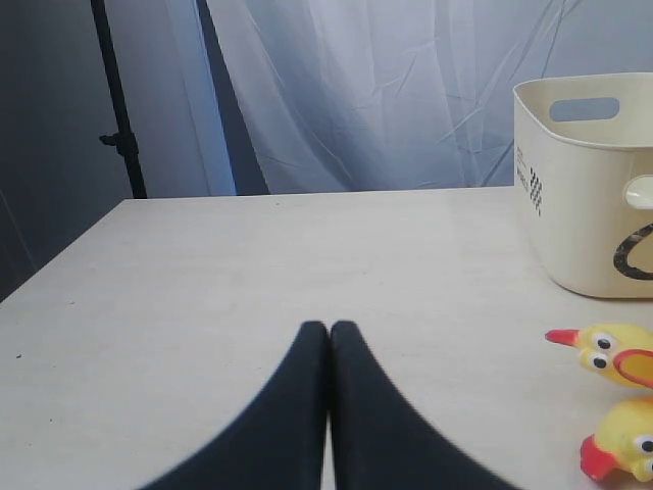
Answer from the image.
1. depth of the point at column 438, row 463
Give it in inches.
2.5 inches.
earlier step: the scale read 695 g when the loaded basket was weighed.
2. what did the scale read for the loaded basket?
it read 695 g.
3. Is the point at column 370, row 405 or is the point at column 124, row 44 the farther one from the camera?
The point at column 124, row 44.
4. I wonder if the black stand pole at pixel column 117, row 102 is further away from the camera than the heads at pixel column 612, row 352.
Yes.
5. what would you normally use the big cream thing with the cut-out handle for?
it's normally used for holding and carrying things like laundry or toys.
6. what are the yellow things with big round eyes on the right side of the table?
they look like toy ducks or chickens with red beaks.
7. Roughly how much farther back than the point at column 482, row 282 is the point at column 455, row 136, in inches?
12.8 inches.
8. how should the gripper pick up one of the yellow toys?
close the jaws gently around its body and lift slowly so it doesn't get squashed or slip.
